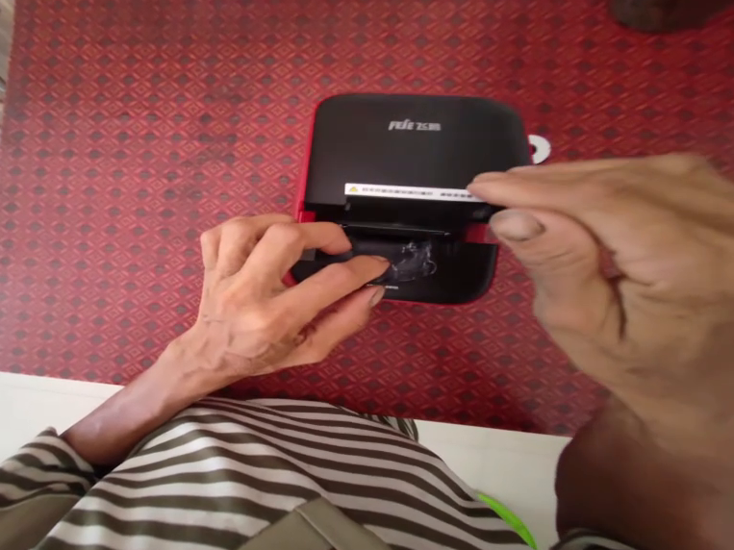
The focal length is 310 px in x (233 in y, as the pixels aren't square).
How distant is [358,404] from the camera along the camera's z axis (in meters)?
0.307

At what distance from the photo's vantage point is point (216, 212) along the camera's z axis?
0.270 metres

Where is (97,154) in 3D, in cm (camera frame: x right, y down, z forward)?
(-25.3, -16.1, 23.6)

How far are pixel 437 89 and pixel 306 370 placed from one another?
36.4 cm

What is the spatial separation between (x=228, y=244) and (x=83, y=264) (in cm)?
22.3

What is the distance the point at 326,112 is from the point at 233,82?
16.8 centimetres

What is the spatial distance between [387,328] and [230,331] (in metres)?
0.191

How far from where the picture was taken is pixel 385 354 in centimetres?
31.6

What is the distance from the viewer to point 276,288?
15.2 cm

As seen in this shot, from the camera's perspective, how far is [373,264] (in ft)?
0.590

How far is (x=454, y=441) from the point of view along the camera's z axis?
1.197 metres

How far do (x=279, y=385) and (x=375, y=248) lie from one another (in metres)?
0.196

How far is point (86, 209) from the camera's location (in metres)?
0.232

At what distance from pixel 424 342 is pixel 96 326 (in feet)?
1.050

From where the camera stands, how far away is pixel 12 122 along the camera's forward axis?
21.0cm

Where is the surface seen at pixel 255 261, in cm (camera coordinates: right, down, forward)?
(-5.1, -0.9, 14.0)

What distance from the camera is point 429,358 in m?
0.330

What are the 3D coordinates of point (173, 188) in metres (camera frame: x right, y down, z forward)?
(-0.178, -0.113, 0.259)
